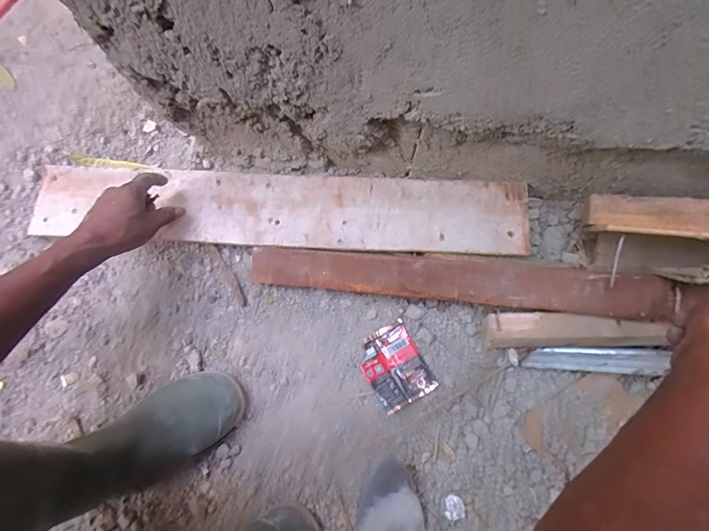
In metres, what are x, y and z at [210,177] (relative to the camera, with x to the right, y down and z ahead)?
(-0.228, -0.140, 0.615)

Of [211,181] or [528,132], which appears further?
[211,181]

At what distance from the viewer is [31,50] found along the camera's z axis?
0.680 m

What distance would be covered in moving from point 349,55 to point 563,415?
54.0 cm

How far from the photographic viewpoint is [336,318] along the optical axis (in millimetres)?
597

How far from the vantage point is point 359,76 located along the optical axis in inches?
15.04

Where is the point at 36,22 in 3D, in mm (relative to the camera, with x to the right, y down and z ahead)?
(-558, -427, 682)

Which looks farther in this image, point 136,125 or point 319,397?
point 136,125

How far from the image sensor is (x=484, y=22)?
301mm

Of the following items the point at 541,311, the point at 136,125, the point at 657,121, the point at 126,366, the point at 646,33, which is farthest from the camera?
the point at 136,125

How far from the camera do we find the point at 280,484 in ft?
1.783

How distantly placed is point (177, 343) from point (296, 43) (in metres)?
0.448

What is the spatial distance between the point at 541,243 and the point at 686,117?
0.822 feet

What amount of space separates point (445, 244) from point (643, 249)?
11.15 inches

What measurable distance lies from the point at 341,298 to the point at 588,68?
16.21 inches

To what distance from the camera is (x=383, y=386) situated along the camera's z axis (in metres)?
0.561

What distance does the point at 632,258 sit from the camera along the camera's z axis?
0.570 m

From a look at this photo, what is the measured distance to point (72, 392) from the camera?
0.559m

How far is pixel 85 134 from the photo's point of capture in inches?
25.67

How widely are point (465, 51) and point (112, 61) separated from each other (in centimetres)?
36.1

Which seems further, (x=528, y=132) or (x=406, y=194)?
(x=406, y=194)

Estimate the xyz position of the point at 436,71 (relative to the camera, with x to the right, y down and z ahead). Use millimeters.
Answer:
(76, -179, 359)

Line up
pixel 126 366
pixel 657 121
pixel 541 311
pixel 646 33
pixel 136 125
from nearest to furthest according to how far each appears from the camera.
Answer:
1. pixel 646 33
2. pixel 657 121
3. pixel 541 311
4. pixel 126 366
5. pixel 136 125
